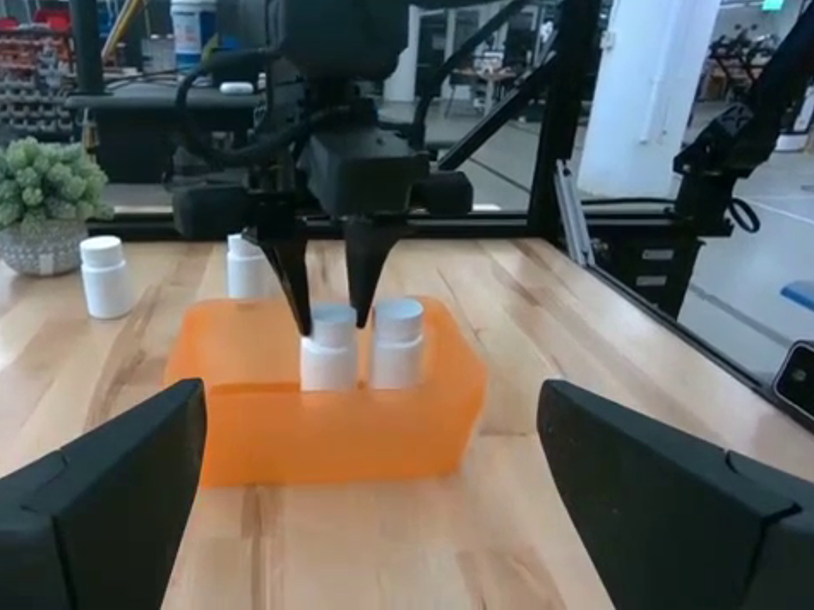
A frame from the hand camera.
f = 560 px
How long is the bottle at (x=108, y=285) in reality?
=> My estimate is 3.1 in.
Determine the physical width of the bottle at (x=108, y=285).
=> About 1.6 in, judging by the image.
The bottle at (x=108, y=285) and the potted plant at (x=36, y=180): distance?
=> 6.2 in
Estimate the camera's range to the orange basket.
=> It's 13.0 in away.
